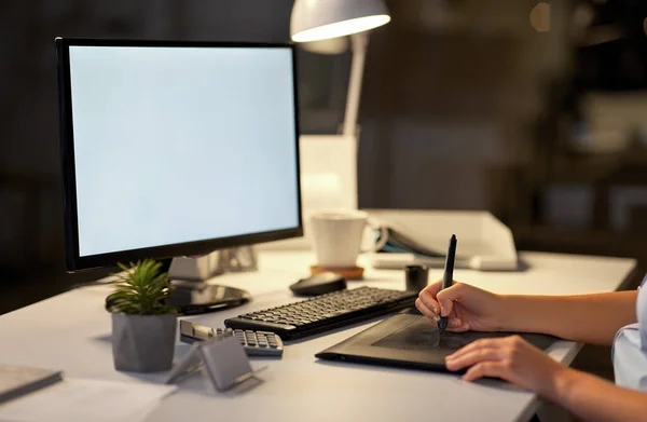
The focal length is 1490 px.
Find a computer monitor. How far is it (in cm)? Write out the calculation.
Pixel: (176, 148)
Opposite edges: (64, 163), (297, 131)
Apparent span = √((297 − 64)² + (163 − 131)²) = 235 px
Real span ≈ 38.8 cm
Distance from the camera = focal length × real span ÷ apparent span = 1490 × 38.8 ÷ 235 = 246.0 cm
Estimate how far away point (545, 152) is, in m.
4.252
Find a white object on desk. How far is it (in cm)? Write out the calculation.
Pixel: (437, 234)
Opposite edges: (365, 209), (514, 246)
Apparent span = √((514 − 365)² + (246 − 209)²) = 154 px
Real span ≈ 32.6 cm
Distance from the camera = focal length × real span ÷ apparent span = 1490 × 32.6 ÷ 154 = 315.4 cm
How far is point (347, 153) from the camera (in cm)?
309.8
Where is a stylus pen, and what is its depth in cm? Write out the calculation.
Pixel: (448, 277)
Opposite edges: (441, 334), (453, 234)
Apparent span = √((453 − 441)² + (334 − 234)²) = 101 px
Real span ≈ 15.5 cm
Distance from the camera = focal length × real span ÷ apparent span = 1490 × 15.5 ÷ 101 = 228.7 cm
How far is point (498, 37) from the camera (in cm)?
429.9
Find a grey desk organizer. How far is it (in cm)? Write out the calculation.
Pixel: (215, 363)
Opposite edges: (170, 370), (248, 361)
Apparent span = √((248 − 170)² + (370 − 361)²) = 79 px
Real span ≈ 10.6 cm
Distance from the camera = focal length × real span ÷ apparent span = 1490 × 10.6 ÷ 79 = 199.9 cm
